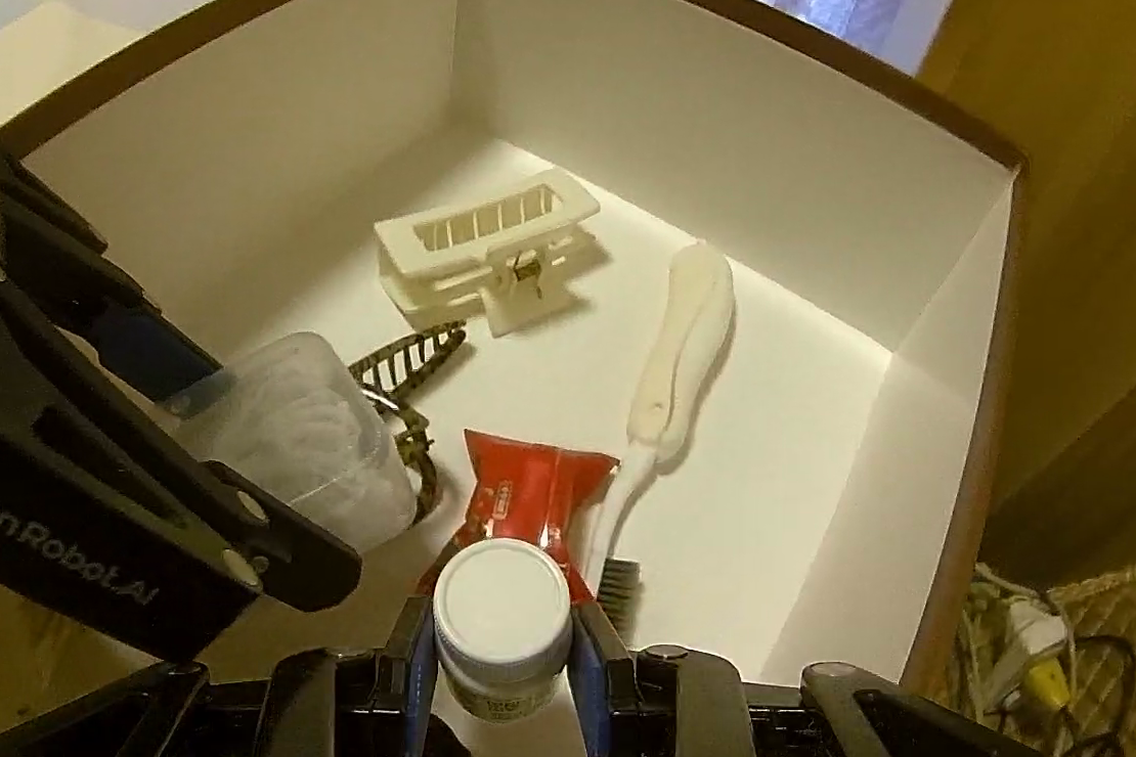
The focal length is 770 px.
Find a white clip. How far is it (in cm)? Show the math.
Location: (500, 256)
Edge pixels: (476, 202), (515, 327)
Span in the image = sqrt((515 - 476)**2 + (327 - 202)**2) = 131 px
Actual span ~ 5.1 cm
Depth = focal length * actual span / span in the image = 770 * 5.1 / 131 = 30.0 cm
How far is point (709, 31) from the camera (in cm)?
25.2
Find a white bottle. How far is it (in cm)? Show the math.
Location: (500, 593)
Edge pixels: (436, 632), (570, 627)
Span in the image = sqrt((570 - 436)**2 + (632 - 627)**2) = 134 px
Actual span ~ 2.2 cm
Depth = focal length * actual span / span in the image = 770 * 2.2 / 134 = 12.6 cm
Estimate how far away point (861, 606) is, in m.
0.167
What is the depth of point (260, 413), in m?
0.183
